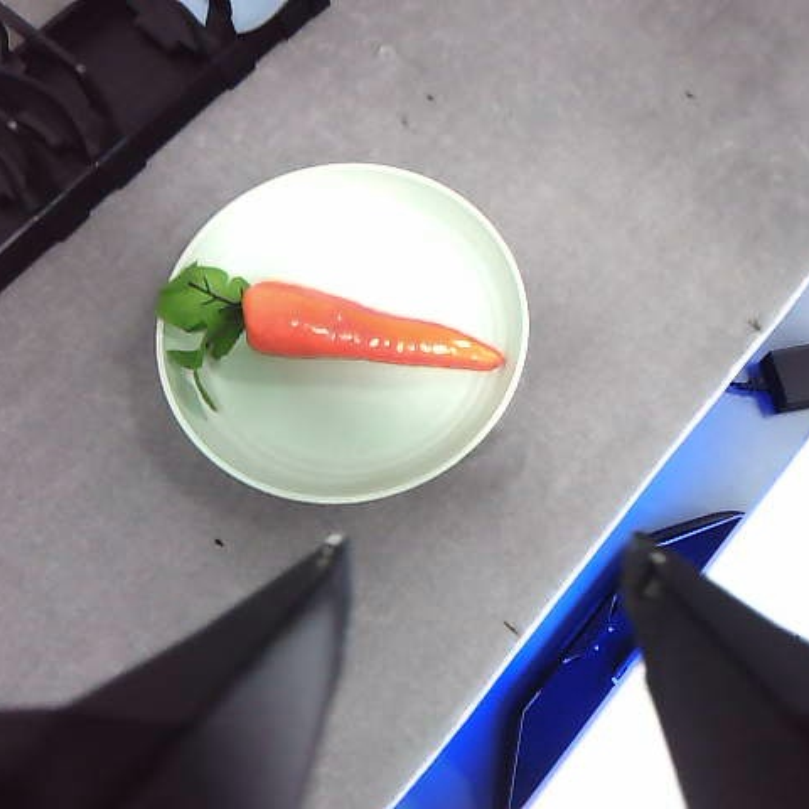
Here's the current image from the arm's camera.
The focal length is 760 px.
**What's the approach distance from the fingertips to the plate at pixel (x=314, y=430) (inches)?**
around 10.6 inches

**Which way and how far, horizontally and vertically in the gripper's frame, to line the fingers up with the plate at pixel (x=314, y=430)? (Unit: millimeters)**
left by 95 millimeters, down by 87 millimeters

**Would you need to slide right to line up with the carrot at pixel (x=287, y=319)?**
no

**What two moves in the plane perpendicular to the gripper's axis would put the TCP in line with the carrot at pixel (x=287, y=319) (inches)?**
left by 4.2 inches, down by 1.0 inches

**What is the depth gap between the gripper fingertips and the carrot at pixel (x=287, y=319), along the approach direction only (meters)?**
around 0.278 meters

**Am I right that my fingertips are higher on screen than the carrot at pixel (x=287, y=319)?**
no

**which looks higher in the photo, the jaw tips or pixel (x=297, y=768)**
the jaw tips

